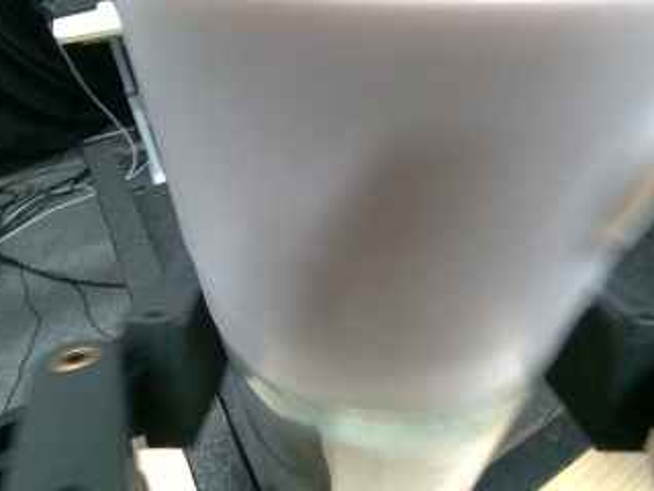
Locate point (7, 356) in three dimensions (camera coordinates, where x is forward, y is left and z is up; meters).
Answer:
(1.271, 0.908, -0.317)

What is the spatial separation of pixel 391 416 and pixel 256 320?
0.026 metres

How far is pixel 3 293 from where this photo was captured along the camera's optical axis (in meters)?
1.451

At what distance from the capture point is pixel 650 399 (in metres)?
0.071

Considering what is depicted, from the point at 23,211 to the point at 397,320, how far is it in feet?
6.860

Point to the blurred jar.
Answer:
(395, 205)

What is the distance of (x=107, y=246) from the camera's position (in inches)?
62.49

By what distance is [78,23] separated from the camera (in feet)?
4.096

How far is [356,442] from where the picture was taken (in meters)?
0.073

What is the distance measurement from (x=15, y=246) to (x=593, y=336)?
1.931 meters

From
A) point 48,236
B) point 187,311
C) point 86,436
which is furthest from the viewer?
point 48,236

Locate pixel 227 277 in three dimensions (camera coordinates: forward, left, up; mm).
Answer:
(61, 13, -4)

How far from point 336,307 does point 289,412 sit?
0.029 meters

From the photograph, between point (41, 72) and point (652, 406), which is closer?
point (652, 406)

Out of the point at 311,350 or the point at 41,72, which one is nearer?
the point at 311,350

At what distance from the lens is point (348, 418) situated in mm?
70

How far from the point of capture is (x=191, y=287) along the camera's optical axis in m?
0.083

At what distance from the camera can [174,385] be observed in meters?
0.074
